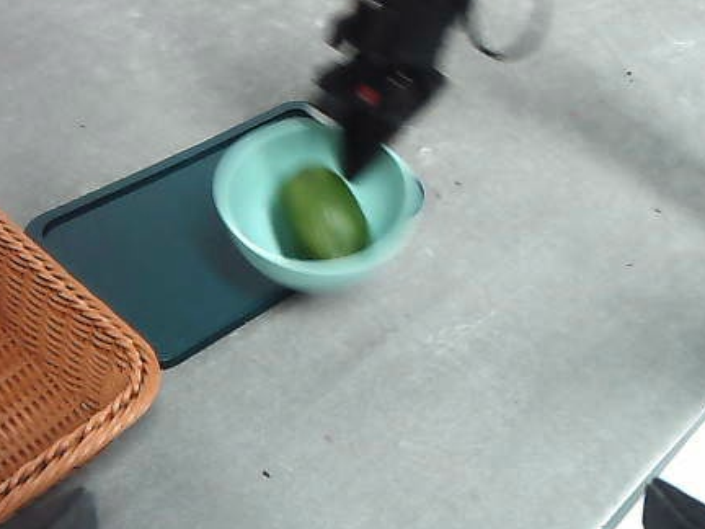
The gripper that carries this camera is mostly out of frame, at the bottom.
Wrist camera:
(1) Estimate the left/right move needed to align the gripper with the bowl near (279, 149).
[1] left 0.067 meters
[2] right 0.067 meters
Solution: [1]
(2) Estimate the left/right move needed to align the gripper with the wicker basket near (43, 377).
[1] right 0.200 meters
[2] left 0.200 meters
Solution: [2]
(3) how much further forward from fingertips to the wicker basket
[1] 0.304 meters
[2] 0.478 meters
[3] 0.749 meters
Solution: [1]
(4) After a 0.8 meters push forward along its pointing axis, is the end effector still shy of the bowl?
[1] Yes
[2] No
Solution: [2]
